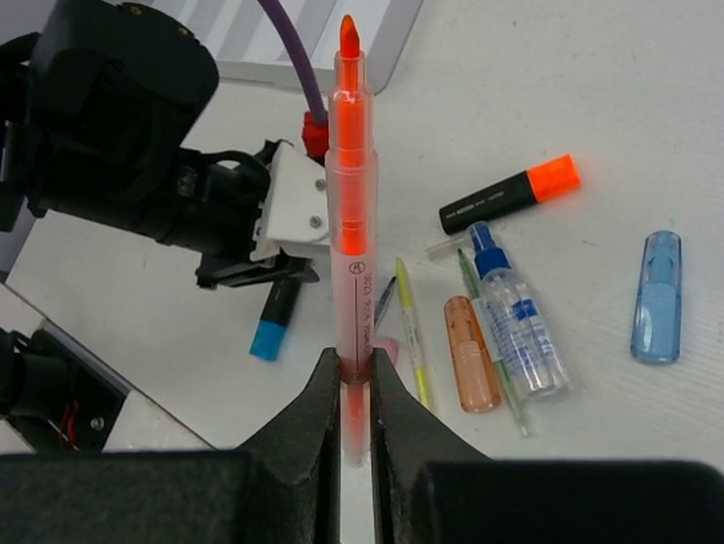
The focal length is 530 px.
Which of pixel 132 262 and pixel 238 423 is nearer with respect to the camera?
pixel 238 423

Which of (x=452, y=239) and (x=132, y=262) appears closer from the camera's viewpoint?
(x=452, y=239)

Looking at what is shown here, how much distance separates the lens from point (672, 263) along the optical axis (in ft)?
1.071

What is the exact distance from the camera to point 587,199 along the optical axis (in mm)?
375

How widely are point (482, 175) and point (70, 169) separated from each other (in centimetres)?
29.3

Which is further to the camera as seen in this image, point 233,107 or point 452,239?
point 233,107

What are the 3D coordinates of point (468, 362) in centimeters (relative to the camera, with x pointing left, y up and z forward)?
(-7.5, -6.4, 36.9)

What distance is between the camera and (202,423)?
48.4cm

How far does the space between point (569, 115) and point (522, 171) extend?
60 mm

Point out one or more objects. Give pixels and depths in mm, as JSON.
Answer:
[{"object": "glue bottle", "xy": [513, 312], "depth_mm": 357}, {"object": "orange eraser", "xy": [466, 354], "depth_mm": 372}, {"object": "blue eraser", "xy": [657, 297], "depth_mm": 324}, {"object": "orange-capped highlighter", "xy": [513, 193], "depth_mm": 387}, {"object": "thin orange pen", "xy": [347, 205], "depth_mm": 103}]

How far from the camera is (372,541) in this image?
375mm

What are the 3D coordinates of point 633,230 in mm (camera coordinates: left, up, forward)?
(-184, 28, 354)

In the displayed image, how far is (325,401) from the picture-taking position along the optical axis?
0.100 m

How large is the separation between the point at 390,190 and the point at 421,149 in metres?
0.044

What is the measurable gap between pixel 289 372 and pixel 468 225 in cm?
19.6

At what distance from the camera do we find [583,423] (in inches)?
13.18

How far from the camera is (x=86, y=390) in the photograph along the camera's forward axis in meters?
0.552

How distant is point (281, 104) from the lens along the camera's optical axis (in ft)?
1.830
